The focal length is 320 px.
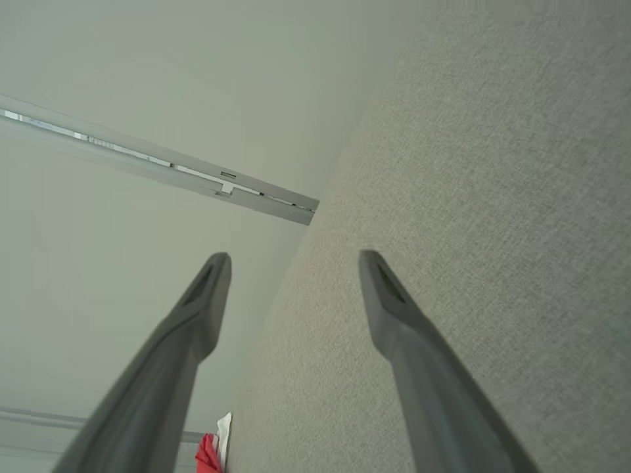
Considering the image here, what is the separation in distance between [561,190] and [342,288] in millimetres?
194

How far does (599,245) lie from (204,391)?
3.939 feet

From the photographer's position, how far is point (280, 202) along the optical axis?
797 mm

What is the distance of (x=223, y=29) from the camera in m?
0.590

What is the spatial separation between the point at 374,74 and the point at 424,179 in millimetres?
524

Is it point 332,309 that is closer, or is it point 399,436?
point 399,436

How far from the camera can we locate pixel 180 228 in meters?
0.776

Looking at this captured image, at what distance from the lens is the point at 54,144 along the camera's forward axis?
0.619 metres

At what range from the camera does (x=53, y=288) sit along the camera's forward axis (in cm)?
78.8

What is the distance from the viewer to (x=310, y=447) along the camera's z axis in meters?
0.289

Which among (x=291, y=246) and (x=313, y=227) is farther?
(x=291, y=246)

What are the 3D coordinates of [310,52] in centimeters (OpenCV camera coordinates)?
(-1.0, -36.4, 64.0)

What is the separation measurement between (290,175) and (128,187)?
37.6 centimetres

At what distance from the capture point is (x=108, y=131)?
63.6cm

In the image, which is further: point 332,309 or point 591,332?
point 332,309

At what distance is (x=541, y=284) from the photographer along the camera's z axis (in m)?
0.159

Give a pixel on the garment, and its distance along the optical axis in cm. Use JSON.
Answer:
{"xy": [208, 452], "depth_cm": 52.7}

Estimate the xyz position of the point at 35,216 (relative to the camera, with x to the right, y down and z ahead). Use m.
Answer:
(-0.656, -0.047, 0.688)
